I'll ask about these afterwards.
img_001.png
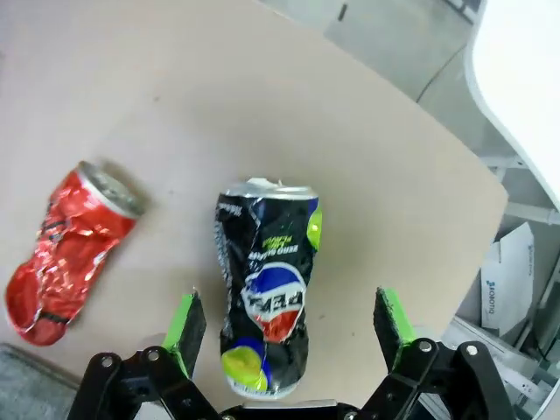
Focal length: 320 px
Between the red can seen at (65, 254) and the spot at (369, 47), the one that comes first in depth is the red can seen at (65, 254).
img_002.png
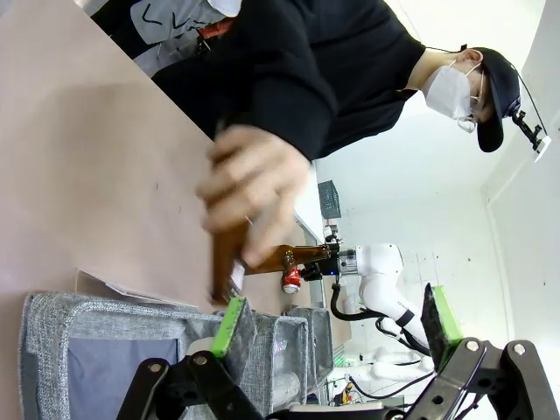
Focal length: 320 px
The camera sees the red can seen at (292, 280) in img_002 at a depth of 90.7 centimeters.
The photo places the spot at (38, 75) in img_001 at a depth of 16.6 centimeters.
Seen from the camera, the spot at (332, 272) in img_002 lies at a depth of 88.0 centimeters.
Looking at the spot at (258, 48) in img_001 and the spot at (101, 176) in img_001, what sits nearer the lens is the spot at (101, 176) in img_001.
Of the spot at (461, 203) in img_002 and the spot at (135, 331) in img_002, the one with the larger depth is the spot at (461, 203) in img_002.
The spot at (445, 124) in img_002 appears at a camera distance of 247.7 centimeters.
